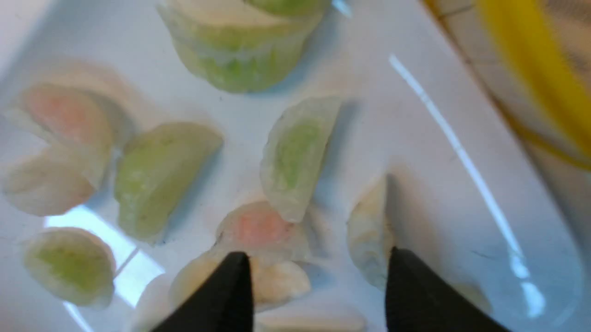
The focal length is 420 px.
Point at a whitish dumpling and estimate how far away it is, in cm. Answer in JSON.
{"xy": [369, 235], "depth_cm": 18.0}
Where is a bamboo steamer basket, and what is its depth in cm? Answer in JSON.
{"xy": [531, 69], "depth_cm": 10.7}
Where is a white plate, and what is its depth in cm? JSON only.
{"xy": [415, 139], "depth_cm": 17.3}
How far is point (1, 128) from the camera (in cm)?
17.1
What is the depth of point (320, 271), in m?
0.197
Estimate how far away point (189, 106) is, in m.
0.171
